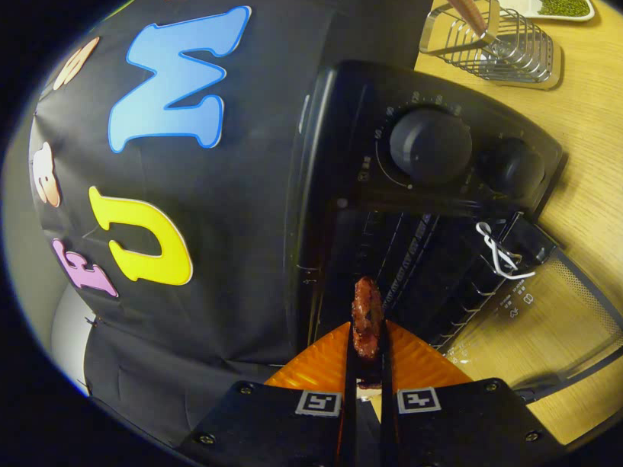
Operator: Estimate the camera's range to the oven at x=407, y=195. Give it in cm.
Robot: 11.3
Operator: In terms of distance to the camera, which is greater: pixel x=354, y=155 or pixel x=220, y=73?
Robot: pixel x=220, y=73
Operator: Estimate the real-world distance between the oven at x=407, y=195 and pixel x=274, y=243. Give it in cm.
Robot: 47.1
